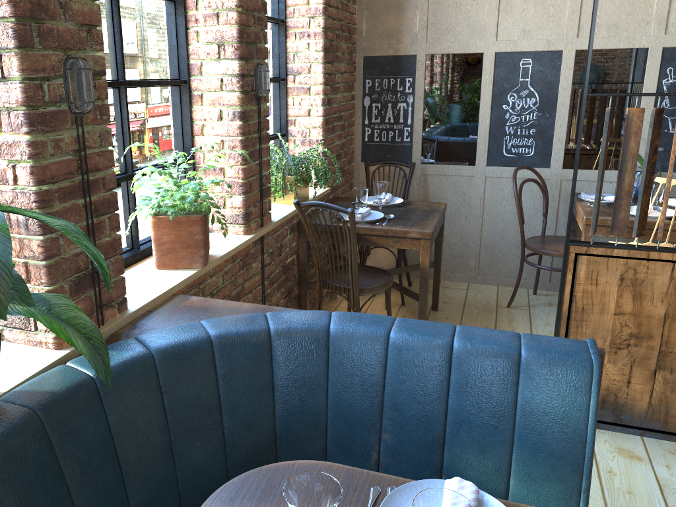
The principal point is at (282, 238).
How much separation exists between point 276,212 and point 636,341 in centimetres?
174

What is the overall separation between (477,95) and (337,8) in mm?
1150

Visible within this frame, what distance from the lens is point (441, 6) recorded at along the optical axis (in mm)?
3949

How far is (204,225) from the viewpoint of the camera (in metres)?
2.15

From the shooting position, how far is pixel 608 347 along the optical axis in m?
2.45

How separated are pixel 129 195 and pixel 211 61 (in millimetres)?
697

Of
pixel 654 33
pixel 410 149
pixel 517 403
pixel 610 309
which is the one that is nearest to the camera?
pixel 517 403

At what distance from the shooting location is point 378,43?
415cm

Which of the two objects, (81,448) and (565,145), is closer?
(81,448)

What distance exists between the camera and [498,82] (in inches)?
155

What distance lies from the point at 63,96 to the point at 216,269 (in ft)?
3.47

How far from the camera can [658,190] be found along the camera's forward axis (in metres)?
2.88

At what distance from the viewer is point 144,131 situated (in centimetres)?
232

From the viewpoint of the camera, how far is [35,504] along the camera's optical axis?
1207mm

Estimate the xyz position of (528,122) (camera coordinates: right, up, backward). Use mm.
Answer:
(1662, 786, -3940)

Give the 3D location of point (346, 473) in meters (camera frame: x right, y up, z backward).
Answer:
(0.14, -0.52, -1.29)

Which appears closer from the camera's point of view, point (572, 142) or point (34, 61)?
point (34, 61)

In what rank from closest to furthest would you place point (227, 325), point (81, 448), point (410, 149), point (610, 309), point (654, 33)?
point (81, 448) → point (227, 325) → point (610, 309) → point (654, 33) → point (410, 149)

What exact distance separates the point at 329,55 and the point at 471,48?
1053mm

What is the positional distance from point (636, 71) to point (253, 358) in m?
3.35

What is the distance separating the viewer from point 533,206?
4.06 meters

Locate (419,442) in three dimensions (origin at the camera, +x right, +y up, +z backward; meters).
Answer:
(0.37, -0.55, -1.58)

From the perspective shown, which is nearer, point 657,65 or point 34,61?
point 34,61
